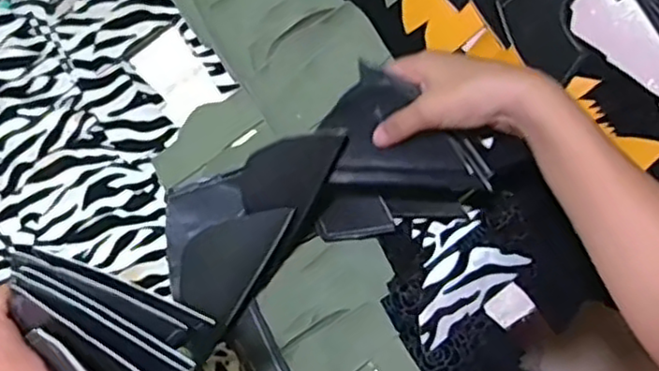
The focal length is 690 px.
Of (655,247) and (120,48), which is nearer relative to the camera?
(655,247)

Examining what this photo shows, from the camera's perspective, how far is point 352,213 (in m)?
0.574

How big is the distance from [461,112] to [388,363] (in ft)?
0.702

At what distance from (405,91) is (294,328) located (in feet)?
0.681

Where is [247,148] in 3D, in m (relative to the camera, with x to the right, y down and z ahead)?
(-0.070, -0.031, 0.593)

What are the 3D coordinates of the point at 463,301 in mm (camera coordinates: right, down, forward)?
(109, 94, 562)

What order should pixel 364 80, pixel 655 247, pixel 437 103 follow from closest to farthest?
pixel 655 247 → pixel 437 103 → pixel 364 80

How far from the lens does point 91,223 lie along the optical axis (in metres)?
0.579

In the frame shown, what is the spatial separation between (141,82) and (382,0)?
0.229 meters

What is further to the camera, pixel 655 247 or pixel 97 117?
pixel 97 117

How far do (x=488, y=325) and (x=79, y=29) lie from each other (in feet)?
1.449

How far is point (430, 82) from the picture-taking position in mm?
478

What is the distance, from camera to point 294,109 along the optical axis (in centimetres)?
60.6

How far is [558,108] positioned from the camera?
0.429 meters

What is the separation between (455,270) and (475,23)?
22.2 cm

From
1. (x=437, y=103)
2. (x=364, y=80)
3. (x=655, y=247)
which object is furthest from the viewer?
(x=364, y=80)

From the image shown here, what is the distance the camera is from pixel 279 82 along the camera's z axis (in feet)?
1.997

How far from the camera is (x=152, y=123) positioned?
613 millimetres

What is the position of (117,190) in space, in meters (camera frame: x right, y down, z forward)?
(-0.182, 0.005, 0.589)

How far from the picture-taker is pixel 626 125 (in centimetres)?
60.6

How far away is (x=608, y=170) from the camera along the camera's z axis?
41.7 cm

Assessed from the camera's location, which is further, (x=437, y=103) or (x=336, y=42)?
(x=336, y=42)

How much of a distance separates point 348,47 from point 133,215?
0.238 m
